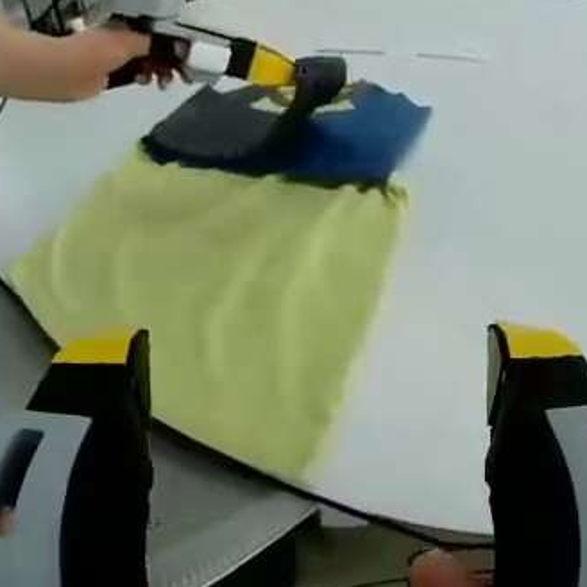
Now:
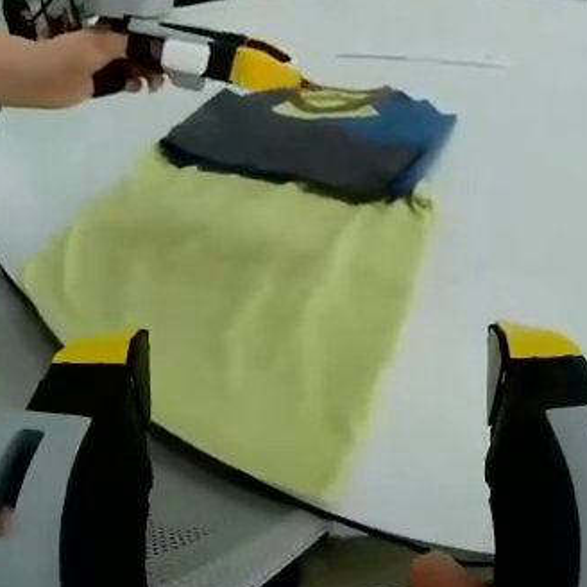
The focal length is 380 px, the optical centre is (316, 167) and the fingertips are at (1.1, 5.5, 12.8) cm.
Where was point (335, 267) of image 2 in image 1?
[312, 257]
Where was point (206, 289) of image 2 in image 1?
[189, 282]
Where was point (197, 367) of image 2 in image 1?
[181, 356]
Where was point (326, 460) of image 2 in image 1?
[304, 441]
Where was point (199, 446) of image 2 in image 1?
[178, 428]
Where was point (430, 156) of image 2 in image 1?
[404, 147]
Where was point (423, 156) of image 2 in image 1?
[397, 147]
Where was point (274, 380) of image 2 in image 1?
[254, 366]
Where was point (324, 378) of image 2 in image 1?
[302, 364]
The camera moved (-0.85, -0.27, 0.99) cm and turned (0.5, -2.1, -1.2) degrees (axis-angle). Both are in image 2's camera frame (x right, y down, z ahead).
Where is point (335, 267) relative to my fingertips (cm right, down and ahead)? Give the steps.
Same point in image 1: (312, 257)
Lens distortion: too large to triangulate
Depth by eye ≈ 27.4 cm
Right of the camera ≈ 1.4 cm
Down from the camera ≈ 7.4 cm
Offset = (right, down, depth) - fingertips = (1.4, 7.4, 27.4) - (1.1, 5.5, 12.8) = (0.3, 1.9, 14.6) cm
If I closed now, would that point be between the fingertips? no
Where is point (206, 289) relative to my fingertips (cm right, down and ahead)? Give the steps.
Same point in image 1: (189, 282)
Lens distortion: too large to triangulate
Depth by eye ≈ 27.6 cm
Right of the camera ≈ -8.5 cm
Down from the camera ≈ 9.4 cm
Offset = (right, down, depth) - fingertips = (-8.5, 9.4, 27.6) - (1.1, 5.5, 12.8) = (-9.6, 3.9, 14.8) cm
If I closed now, would that point be between the fingertips? no
